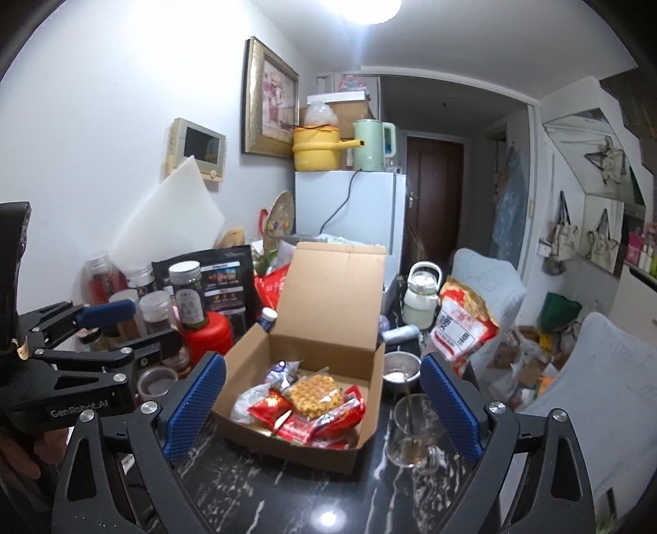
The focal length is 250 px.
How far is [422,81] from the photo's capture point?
134.5 cm

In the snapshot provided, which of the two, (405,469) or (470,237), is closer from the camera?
(405,469)

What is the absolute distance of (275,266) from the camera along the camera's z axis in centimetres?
80.2

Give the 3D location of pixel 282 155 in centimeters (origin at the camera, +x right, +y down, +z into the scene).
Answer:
(-18.6, -56.5, 103.7)

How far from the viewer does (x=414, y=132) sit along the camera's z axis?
3.125 metres

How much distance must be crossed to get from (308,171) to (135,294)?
94.1 centimetres

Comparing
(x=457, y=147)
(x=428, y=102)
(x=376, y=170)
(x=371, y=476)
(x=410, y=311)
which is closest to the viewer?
(x=371, y=476)

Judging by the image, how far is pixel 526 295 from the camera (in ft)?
5.133

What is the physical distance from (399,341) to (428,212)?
343.1 centimetres

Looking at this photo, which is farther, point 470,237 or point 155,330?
point 470,237

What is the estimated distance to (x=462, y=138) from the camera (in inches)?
115.12

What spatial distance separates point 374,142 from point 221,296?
2.997ft

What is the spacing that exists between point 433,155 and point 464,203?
2.804 ft

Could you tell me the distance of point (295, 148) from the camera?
1.040m

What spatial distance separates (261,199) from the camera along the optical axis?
999 millimetres

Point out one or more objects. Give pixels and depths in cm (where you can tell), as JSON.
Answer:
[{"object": "white kettle", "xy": [421, 302], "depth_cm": 66.4}, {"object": "glass mug", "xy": [413, 433]}, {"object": "red lid", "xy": [207, 333], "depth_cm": 42.7}, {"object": "open cardboard box", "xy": [288, 446], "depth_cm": 30.0}, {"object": "wrapped waffle", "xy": [314, 394], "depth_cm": 39.5}, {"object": "metal cup", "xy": [396, 372], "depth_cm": 53.0}]

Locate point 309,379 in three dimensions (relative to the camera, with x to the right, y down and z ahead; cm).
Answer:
(-2.5, 18.1, 43.9)

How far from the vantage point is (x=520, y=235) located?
1542mm
